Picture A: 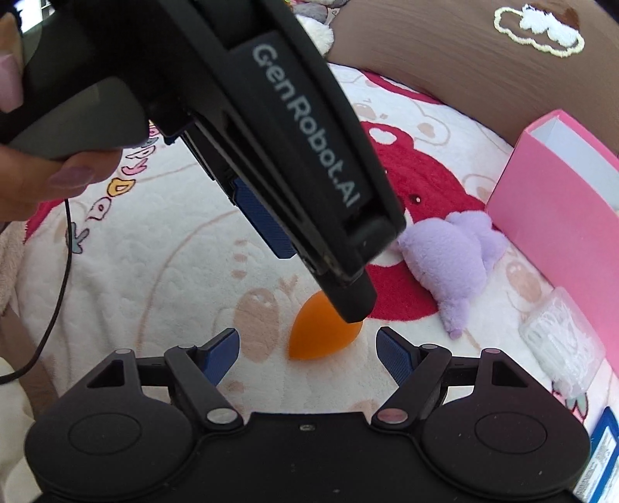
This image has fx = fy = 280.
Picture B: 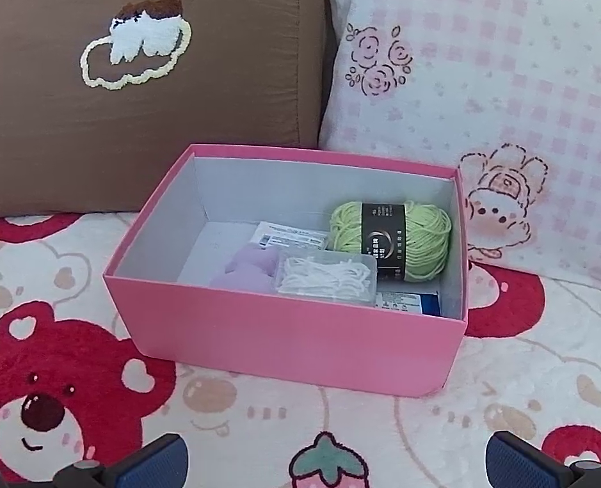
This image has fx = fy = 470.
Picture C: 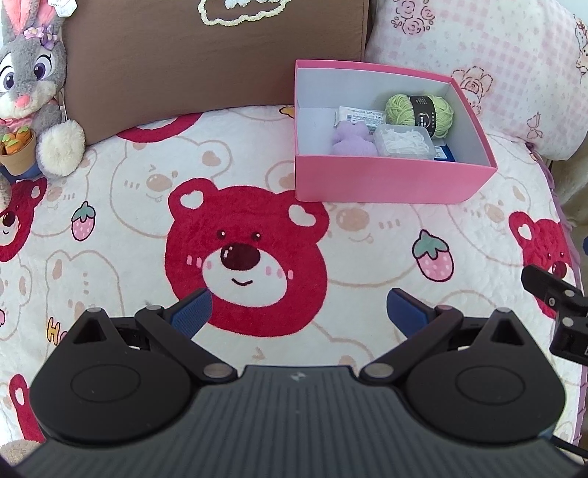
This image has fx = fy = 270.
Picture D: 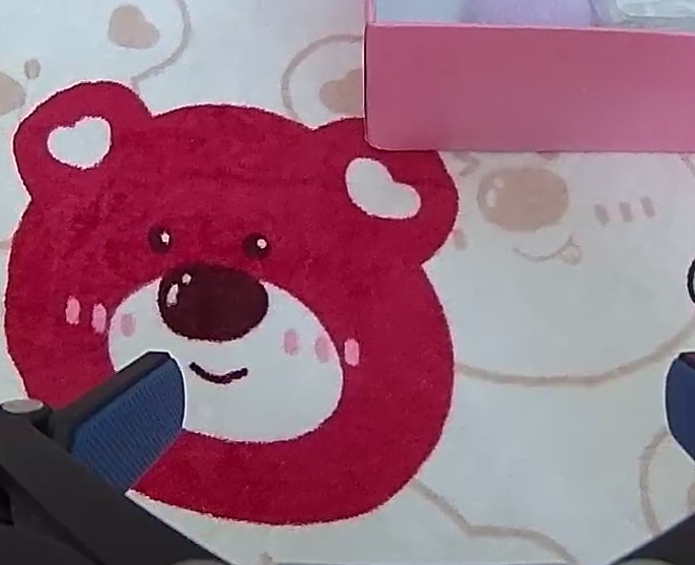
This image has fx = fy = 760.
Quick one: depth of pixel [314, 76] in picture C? 405 mm.
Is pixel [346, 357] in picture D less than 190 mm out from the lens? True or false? False.
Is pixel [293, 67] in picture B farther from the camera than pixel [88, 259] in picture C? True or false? True.
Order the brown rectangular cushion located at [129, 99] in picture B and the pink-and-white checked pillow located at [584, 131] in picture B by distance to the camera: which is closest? The pink-and-white checked pillow.
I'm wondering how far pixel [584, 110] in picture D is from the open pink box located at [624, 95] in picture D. 22 mm.
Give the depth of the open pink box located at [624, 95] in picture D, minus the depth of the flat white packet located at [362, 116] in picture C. -103 mm.
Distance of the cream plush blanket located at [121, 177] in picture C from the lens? 418 mm.
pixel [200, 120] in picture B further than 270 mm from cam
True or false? True.
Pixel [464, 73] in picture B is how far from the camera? 420 mm.
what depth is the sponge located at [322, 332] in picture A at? 172 mm.
